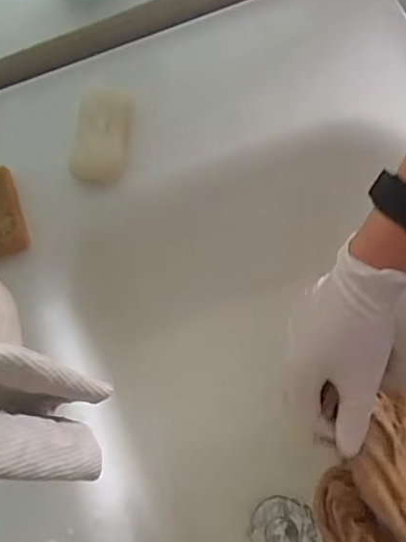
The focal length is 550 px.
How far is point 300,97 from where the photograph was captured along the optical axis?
1.603 feet

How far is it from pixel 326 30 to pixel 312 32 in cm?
1.4

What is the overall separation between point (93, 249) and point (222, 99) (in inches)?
6.96

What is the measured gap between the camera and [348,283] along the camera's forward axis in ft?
1.166

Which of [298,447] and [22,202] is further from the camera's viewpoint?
[298,447]

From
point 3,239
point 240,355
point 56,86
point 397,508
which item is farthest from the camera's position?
point 240,355

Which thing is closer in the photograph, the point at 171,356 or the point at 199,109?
the point at 199,109

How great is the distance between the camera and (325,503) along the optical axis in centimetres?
41.2

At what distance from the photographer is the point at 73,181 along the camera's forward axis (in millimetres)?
468

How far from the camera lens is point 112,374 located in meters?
0.517

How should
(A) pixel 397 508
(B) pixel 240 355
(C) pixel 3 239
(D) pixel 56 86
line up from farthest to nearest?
(B) pixel 240 355 → (D) pixel 56 86 → (C) pixel 3 239 → (A) pixel 397 508

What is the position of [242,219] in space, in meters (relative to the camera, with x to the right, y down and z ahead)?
(0.037, -0.048, 0.510)

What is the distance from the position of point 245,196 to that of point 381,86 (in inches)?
6.03

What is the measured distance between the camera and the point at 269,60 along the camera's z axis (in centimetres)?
49.6

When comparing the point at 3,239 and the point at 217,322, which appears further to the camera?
the point at 217,322

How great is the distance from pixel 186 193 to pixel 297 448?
0.276m

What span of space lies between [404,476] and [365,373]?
0.084 m

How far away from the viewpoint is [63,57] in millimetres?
516

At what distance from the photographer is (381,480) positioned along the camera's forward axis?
38.8 centimetres

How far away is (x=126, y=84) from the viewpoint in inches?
18.98

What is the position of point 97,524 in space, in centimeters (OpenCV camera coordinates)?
(-7.5, 18.1, 40.8)

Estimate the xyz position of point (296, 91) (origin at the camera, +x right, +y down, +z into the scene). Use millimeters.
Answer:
(84, -161, 490)

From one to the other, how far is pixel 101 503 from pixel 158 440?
0.389 ft
